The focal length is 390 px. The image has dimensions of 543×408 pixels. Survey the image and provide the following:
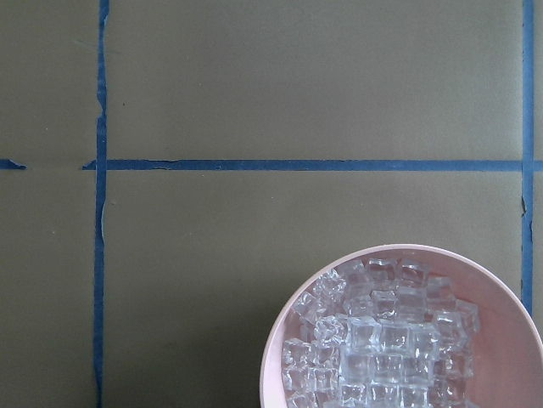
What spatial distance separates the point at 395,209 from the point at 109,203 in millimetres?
273

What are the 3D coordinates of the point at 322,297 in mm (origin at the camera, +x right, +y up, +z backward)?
(40, -76, -314)

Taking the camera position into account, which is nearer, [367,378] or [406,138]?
[367,378]

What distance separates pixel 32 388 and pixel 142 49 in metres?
0.344

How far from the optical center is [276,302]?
0.372 m

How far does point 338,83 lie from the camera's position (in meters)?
0.371

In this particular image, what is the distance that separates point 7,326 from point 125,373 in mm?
125

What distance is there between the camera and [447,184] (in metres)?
0.367

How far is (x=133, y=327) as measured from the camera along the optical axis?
1.237 feet

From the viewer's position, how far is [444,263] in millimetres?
296

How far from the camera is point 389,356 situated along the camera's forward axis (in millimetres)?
315

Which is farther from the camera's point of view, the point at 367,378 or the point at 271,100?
the point at 271,100

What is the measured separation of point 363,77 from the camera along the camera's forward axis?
0.370m

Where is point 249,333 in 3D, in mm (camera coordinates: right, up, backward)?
(-22, -124, -373)

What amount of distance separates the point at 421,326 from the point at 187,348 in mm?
213

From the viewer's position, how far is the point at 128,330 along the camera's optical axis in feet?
1.237

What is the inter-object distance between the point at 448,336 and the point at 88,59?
406 mm

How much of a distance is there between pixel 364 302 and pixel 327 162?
0.132 metres

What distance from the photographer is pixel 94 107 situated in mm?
378

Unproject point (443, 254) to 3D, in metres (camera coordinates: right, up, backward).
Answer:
(0.119, -0.036, -0.274)
